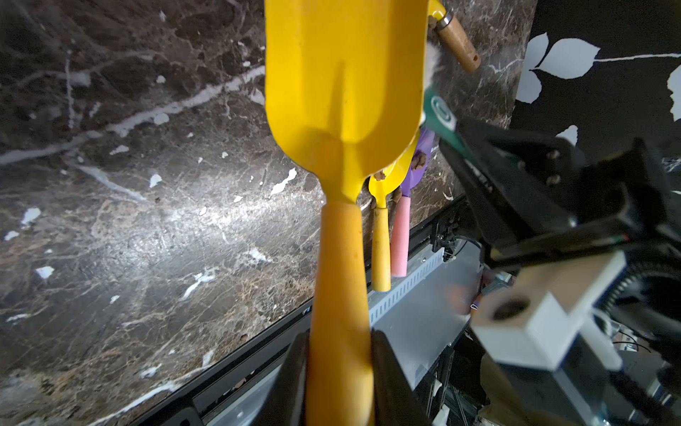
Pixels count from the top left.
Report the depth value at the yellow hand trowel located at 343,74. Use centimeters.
I'd estimate 10.9cm.

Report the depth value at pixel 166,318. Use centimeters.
17.9cm from the camera.

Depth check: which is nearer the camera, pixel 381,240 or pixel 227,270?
Pixel 227,270 is the nearer one.

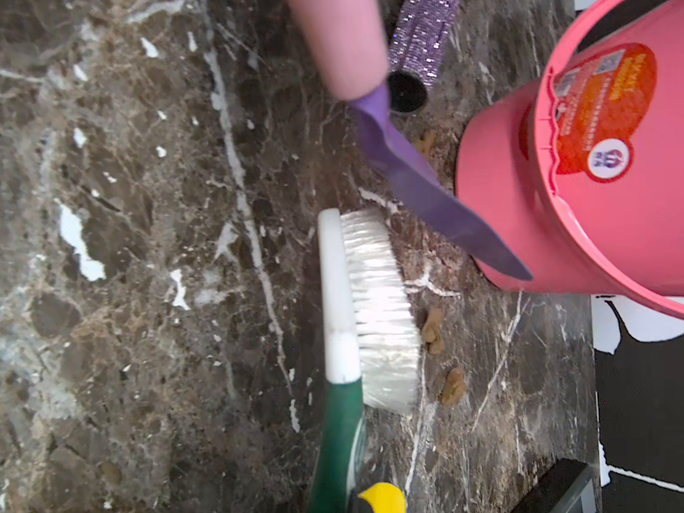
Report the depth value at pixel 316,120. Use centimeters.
I'd estimate 25.5cm.

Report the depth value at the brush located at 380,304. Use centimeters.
12.7cm from the camera.

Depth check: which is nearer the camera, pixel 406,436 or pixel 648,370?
Pixel 406,436 is the nearer one.

